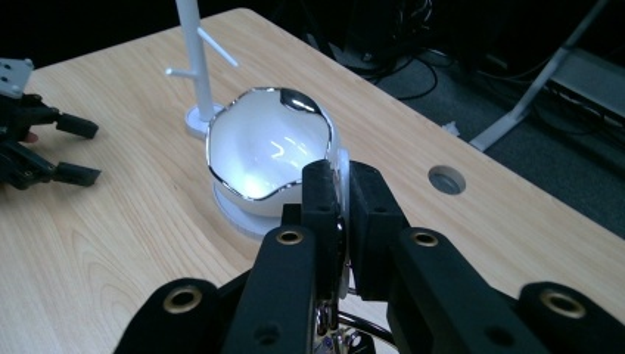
[INFO] the spot at pixel (109,309)-the spot at pixel (563,73) closer to camera: the spot at pixel (109,309)
[INFO] depth at the spot at pixel (226,269): 32 centimeters
[INFO] the spot at pixel (124,139) depth: 42 centimeters
